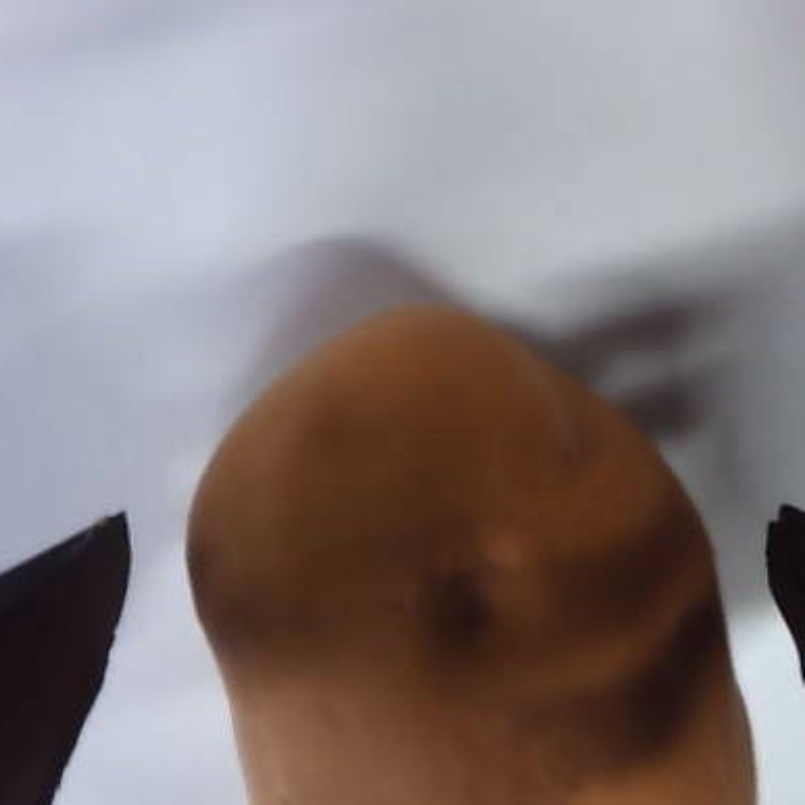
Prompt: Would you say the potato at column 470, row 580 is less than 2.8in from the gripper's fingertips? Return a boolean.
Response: True

